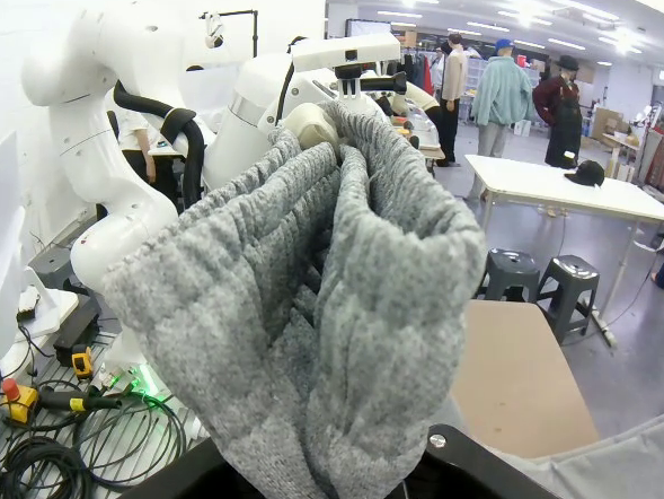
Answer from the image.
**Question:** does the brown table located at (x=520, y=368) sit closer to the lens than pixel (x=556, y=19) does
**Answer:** Yep

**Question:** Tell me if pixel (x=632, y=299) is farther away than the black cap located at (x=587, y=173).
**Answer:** Yep

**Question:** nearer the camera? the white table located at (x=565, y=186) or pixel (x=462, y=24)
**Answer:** The white table located at (x=565, y=186)

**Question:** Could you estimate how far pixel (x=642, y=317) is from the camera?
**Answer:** 209.1cm

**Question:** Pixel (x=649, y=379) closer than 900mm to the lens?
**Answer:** Nope

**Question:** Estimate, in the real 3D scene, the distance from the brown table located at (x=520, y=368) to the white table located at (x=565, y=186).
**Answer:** 145.1cm

